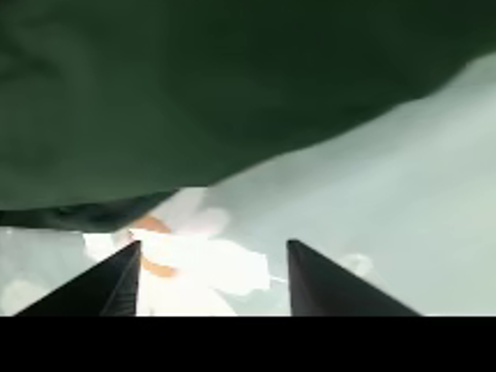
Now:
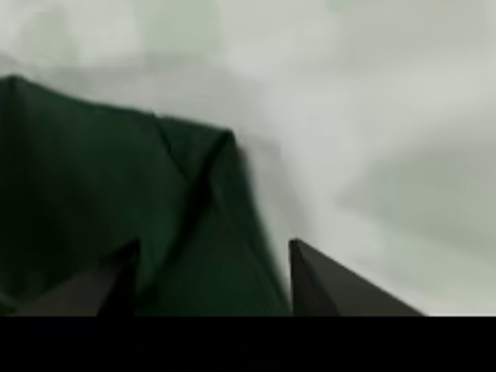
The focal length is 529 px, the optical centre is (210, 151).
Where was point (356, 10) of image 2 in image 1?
out of view
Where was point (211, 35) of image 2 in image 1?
out of view
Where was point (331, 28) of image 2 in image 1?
out of view
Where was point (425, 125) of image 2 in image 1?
out of view
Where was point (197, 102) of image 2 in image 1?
out of view
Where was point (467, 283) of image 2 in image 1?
out of view
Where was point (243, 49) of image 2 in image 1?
out of view
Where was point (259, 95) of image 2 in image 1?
out of view
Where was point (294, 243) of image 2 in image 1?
on the gripper
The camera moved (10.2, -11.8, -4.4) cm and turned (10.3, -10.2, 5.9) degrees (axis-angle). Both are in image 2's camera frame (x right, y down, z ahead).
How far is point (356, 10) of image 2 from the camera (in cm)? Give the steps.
Match in image 1: out of view, so can't triangulate
Depth ~ 13.9 cm
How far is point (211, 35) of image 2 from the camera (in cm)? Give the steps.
Match in image 1: out of view, so can't triangulate
Depth ~ 17.5 cm
